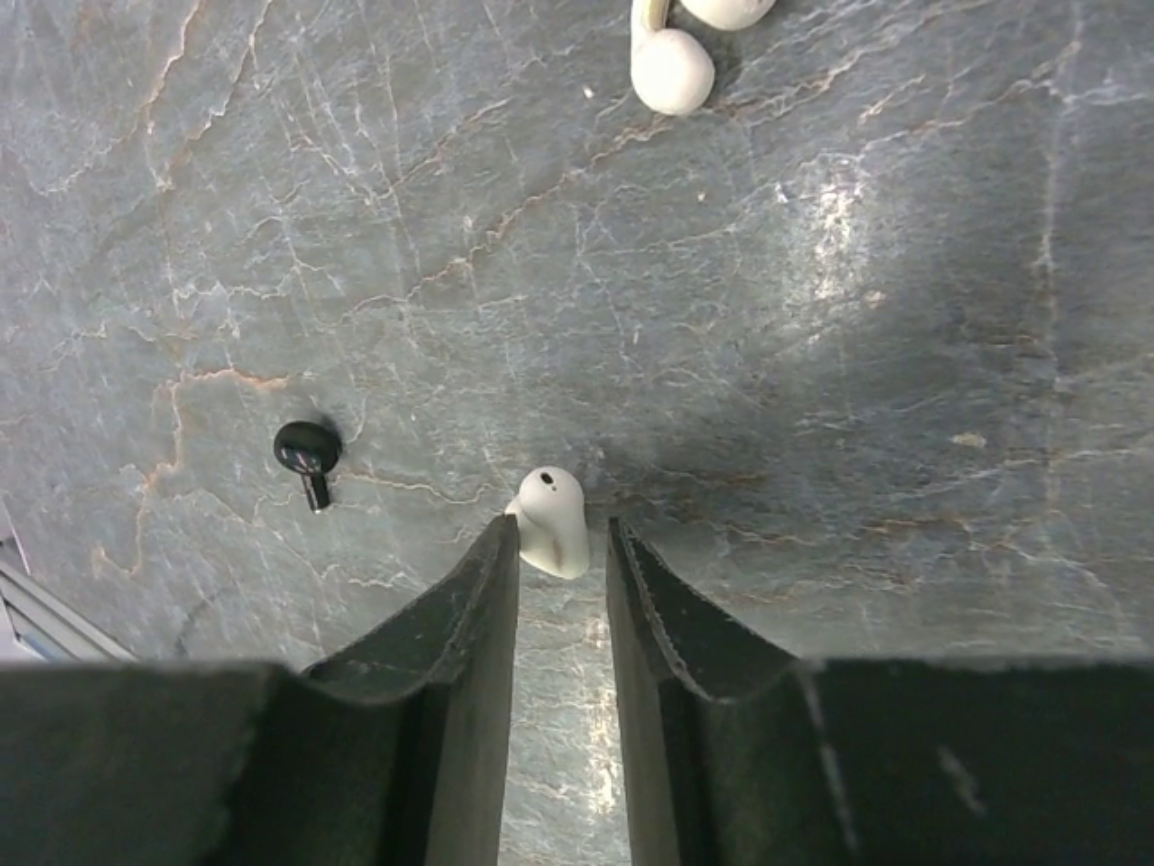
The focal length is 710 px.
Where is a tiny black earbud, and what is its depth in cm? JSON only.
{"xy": [307, 446], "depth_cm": 20.2}
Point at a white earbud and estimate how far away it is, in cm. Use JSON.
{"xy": [547, 506], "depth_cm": 14.9}
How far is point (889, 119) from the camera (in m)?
0.102
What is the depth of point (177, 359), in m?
0.251
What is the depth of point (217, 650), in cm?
31.3
